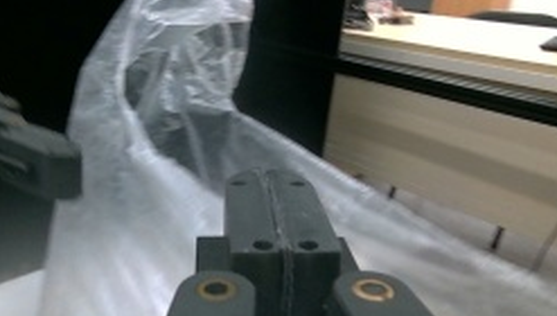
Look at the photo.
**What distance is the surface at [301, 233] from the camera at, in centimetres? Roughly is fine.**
It's 9 cm away.

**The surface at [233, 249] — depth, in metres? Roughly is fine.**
About 0.08 m from the camera.

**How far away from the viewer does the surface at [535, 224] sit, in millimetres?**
The depth is 1461 mm.

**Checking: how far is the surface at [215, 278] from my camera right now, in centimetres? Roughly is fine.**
7 cm.

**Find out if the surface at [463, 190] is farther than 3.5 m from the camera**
no

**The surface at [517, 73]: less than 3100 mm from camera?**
yes

